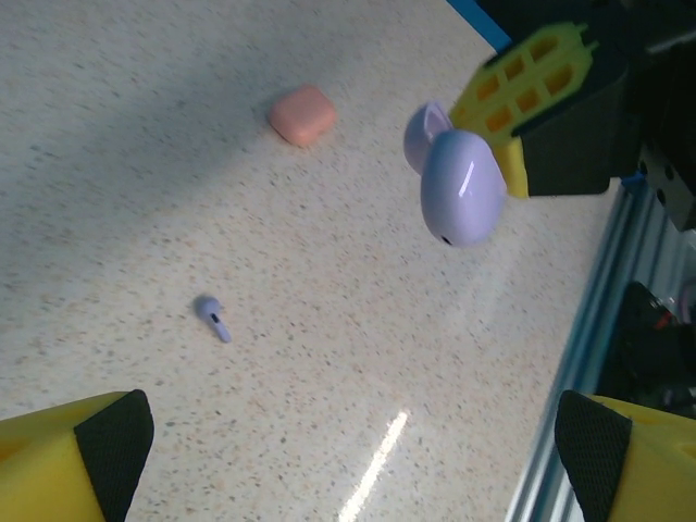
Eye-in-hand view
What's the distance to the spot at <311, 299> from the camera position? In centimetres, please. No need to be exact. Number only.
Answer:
33
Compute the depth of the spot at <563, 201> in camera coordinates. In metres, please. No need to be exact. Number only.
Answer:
0.51
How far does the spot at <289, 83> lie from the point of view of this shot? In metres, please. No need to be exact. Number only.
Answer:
0.40
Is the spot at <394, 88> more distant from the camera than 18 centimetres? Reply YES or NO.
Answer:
YES
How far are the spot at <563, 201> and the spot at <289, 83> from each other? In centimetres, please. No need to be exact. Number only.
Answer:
35
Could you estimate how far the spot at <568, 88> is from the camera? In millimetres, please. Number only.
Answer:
144
